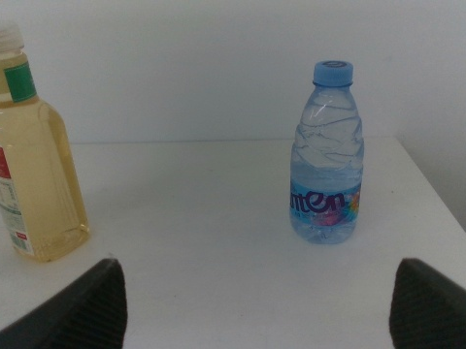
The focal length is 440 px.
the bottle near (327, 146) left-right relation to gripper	Right.
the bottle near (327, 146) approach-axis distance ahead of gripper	25 centimeters.
